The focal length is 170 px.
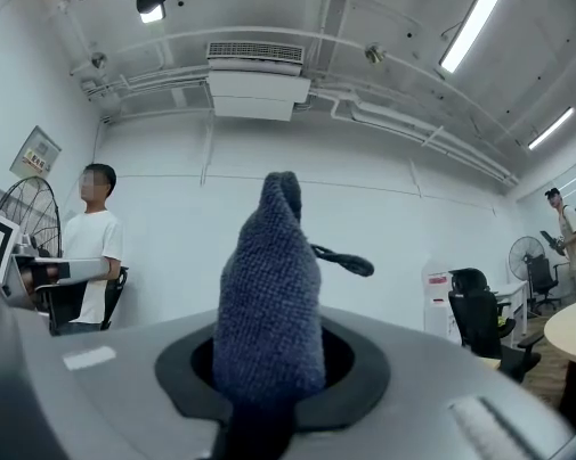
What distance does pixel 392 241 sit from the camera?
1696 millimetres

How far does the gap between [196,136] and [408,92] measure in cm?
318.8

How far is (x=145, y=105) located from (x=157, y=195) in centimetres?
148.6

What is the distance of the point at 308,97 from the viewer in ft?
5.358

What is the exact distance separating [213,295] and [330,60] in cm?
269.5

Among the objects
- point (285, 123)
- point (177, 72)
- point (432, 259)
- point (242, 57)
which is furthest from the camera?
point (285, 123)

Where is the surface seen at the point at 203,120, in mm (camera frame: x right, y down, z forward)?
(-1077, -1411, 1805)

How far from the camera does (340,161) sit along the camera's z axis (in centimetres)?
191.9

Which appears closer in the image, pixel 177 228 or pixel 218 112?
pixel 177 228

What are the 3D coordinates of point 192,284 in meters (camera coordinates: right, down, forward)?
(-0.774, 0.456, 1.267)

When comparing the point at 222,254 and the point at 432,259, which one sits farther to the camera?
the point at 432,259

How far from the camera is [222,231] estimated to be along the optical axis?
144.4 centimetres

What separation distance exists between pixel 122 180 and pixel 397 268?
3116mm

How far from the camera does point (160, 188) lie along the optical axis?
4.760ft

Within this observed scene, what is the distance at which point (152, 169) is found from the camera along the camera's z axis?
149.3 cm

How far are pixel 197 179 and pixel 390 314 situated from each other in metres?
2.305

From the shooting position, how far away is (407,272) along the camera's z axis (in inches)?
63.77

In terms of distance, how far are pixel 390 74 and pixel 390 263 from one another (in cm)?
253.5

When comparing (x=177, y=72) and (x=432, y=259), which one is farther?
(x=432, y=259)

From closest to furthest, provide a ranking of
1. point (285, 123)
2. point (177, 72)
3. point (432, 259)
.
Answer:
point (177, 72), point (432, 259), point (285, 123)

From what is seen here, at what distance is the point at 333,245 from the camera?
1.576m

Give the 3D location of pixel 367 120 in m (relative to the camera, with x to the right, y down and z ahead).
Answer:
(0.901, -1.191, 1.601)

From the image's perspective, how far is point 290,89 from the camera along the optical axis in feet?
4.500
